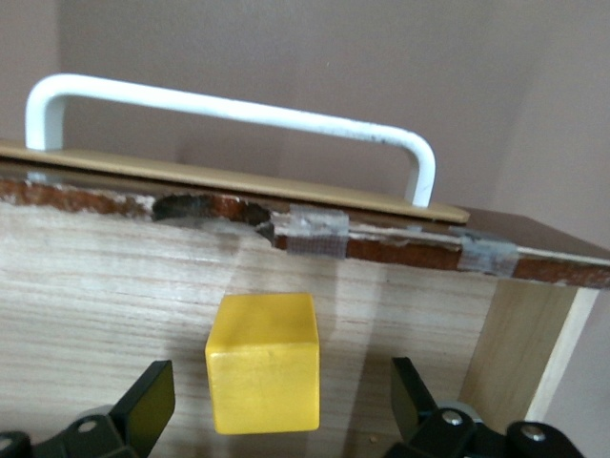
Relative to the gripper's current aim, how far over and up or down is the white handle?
left by 8.8 cm, up by 11.2 cm
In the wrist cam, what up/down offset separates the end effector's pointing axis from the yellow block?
up by 1.2 cm
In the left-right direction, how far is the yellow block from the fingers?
left by 0.8 cm
